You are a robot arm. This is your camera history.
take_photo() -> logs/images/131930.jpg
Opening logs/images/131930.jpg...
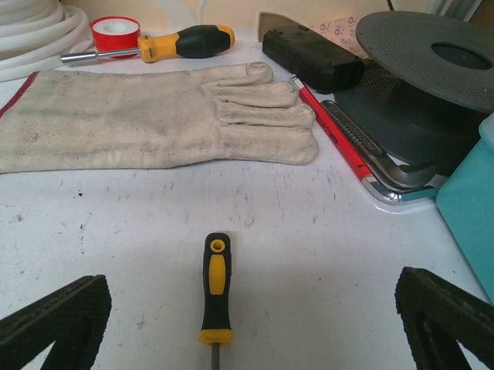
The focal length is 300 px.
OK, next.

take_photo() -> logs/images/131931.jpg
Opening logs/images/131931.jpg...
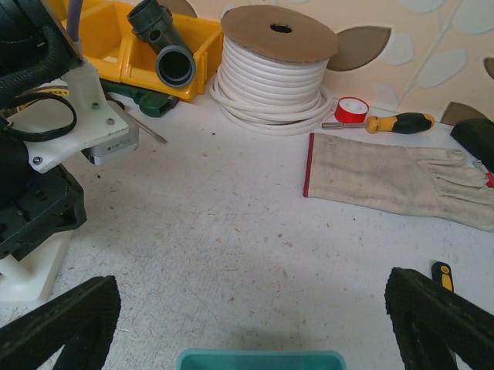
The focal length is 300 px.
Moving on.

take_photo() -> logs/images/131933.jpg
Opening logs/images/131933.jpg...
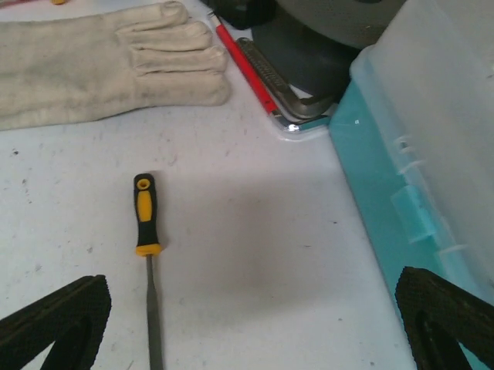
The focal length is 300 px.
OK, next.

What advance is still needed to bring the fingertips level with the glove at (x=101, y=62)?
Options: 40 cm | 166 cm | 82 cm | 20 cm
20 cm
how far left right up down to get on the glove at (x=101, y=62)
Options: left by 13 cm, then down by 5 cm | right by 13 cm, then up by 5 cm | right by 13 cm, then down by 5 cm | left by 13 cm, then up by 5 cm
left by 13 cm, then up by 5 cm
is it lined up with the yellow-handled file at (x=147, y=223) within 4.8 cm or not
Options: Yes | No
No
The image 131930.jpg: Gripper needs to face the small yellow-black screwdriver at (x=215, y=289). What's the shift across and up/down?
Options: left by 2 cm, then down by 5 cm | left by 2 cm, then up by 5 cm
left by 2 cm, then down by 5 cm
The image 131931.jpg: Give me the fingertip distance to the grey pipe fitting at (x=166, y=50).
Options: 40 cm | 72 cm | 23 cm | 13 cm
40 cm
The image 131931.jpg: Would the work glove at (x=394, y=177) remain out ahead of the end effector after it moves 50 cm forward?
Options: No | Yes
No
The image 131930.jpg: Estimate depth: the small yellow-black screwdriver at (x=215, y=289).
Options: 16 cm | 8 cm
16 cm
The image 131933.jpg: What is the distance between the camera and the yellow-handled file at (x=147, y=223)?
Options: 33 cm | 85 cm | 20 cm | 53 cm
20 cm
